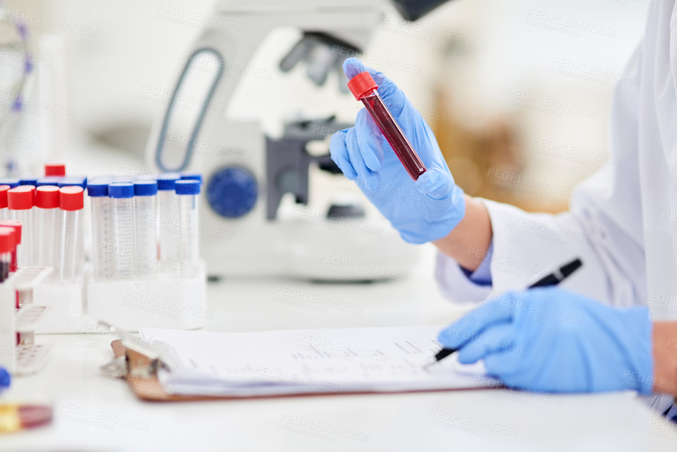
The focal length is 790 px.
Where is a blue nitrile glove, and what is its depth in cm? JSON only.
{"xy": [556, 342], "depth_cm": 52.5}
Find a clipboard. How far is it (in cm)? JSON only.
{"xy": [152, 390], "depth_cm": 51.5}
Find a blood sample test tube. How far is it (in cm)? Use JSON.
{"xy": [386, 122], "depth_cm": 62.5}
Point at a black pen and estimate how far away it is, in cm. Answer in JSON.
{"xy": [538, 283], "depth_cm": 66.6}
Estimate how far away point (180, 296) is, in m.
0.647
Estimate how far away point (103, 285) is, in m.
0.628
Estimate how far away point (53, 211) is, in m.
0.617
